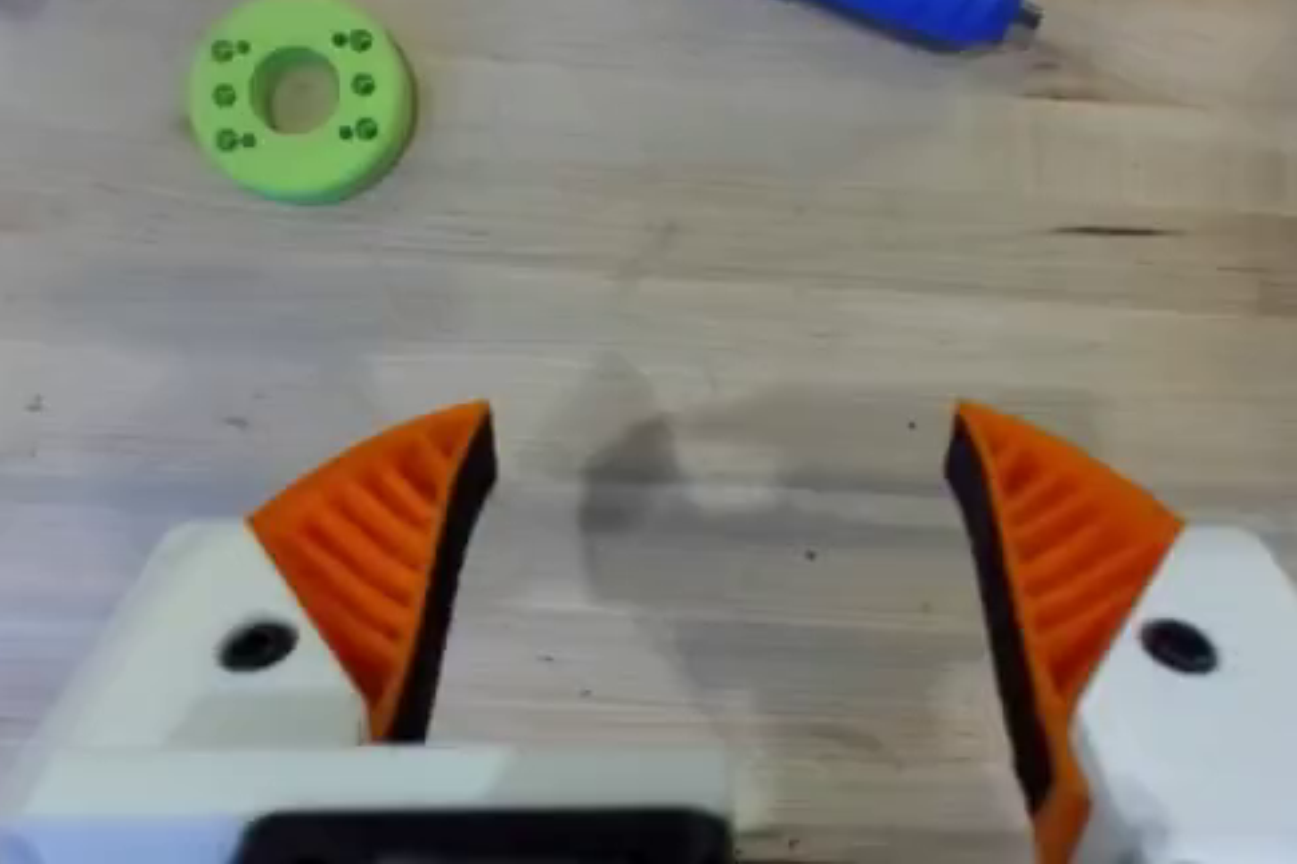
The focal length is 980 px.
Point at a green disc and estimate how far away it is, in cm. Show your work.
Pixel: (292, 30)
Opposite edges: (188, 97), (413, 97)
Apparent size = 413 − 188 = 225 px
True size ≈ 9.3 cm
Depth = focal length × true size ÷ apparent size = 980 × 9.3 ÷ 225 = 40.5 cm
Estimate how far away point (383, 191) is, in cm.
43.2
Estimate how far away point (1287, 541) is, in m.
0.433
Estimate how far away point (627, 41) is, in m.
0.440
